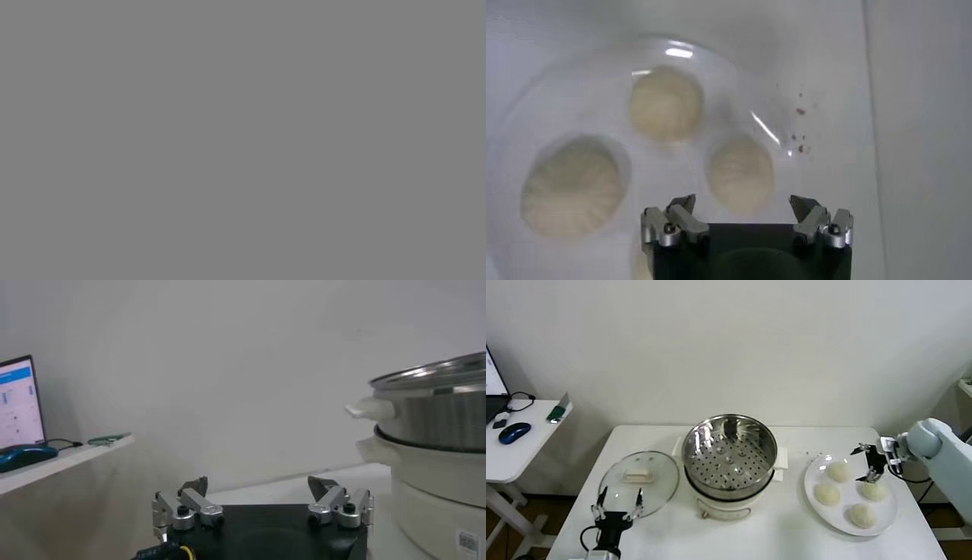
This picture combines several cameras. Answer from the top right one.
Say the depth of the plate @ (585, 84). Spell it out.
Twenty-six centimetres
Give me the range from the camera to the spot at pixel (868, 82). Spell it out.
Forty centimetres
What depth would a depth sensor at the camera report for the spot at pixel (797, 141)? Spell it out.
Thirty-four centimetres
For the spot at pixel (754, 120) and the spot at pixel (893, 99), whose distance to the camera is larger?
The spot at pixel (893, 99)
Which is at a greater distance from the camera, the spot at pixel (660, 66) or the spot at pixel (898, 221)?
The spot at pixel (898, 221)
